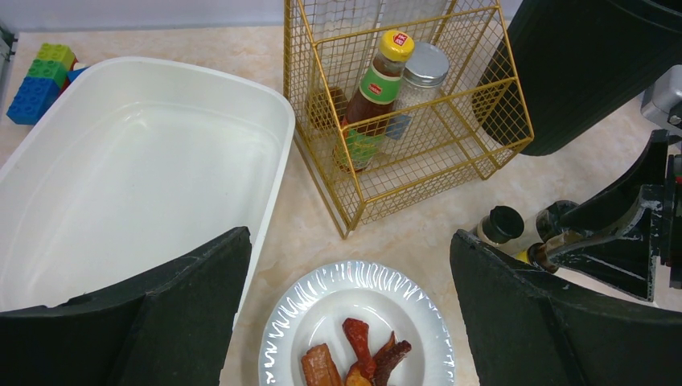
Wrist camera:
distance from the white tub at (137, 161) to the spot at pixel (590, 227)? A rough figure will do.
Just about 54cm.
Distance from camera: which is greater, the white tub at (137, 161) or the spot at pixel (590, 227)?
Probably the white tub at (137, 161).
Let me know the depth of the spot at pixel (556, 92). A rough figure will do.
Close to 47cm.
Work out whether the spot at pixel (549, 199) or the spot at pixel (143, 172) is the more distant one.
That would be the spot at pixel (549, 199).
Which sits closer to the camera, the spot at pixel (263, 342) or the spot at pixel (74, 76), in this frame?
The spot at pixel (263, 342) is in front.
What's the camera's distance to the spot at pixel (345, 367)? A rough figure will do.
Roughly 38cm.
